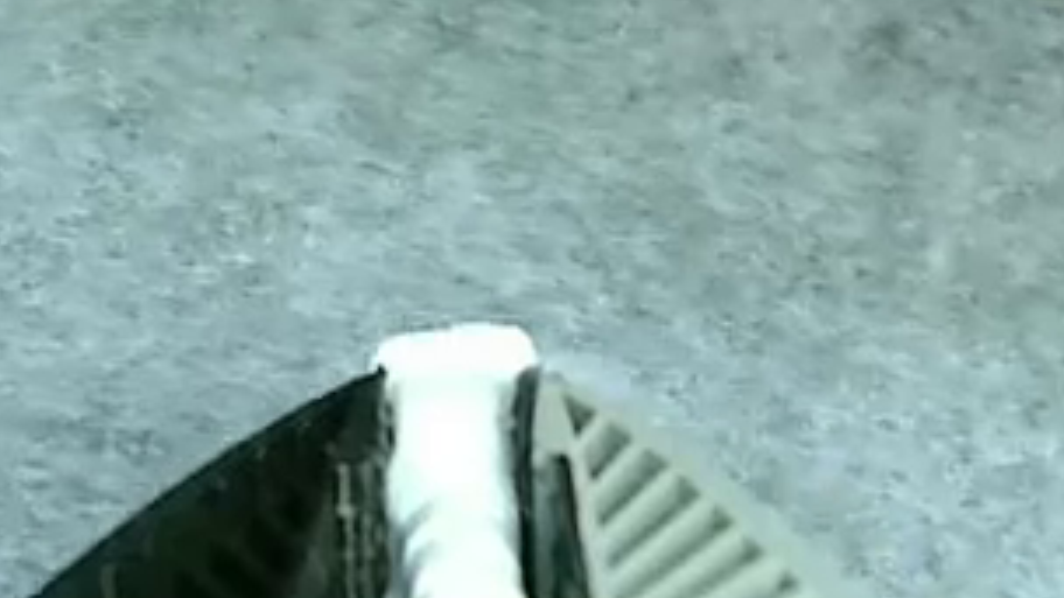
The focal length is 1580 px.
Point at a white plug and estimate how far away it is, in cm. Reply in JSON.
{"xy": [446, 379], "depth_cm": 13.8}
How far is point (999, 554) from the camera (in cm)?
18.9
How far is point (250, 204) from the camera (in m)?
0.179
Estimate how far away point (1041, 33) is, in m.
0.177
